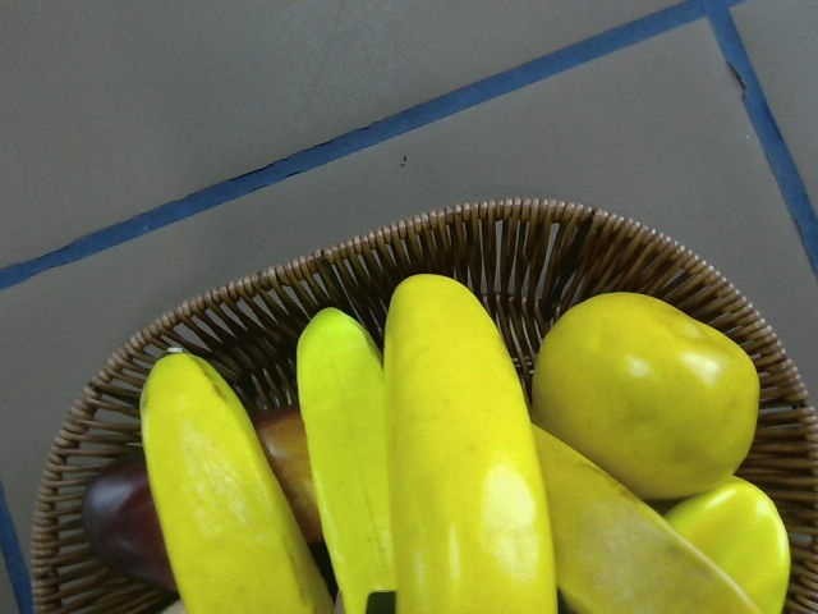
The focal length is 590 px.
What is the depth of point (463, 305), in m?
0.17
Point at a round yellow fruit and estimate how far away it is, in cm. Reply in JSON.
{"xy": [643, 386], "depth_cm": 19.0}
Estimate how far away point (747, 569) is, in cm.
19.3
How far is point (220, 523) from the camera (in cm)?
18.0
